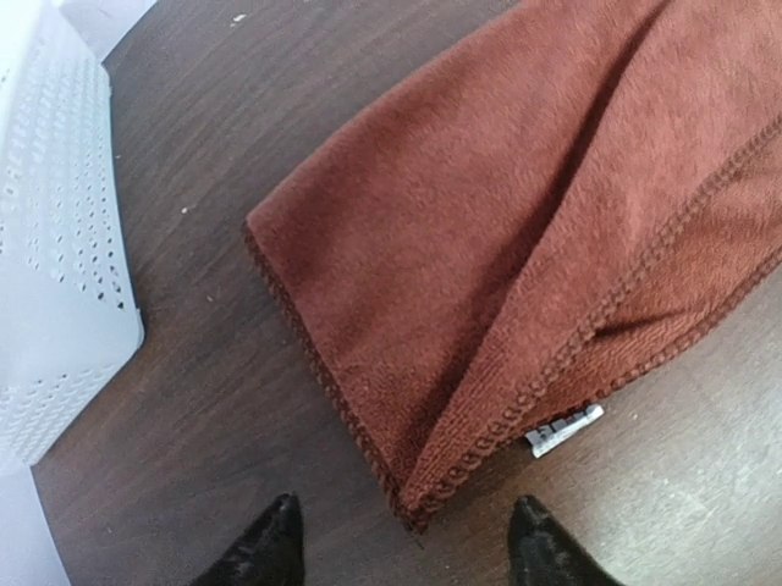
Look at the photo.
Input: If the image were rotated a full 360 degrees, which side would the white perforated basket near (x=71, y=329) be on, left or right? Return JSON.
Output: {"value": "left"}
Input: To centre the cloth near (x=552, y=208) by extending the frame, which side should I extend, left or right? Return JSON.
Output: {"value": "right"}
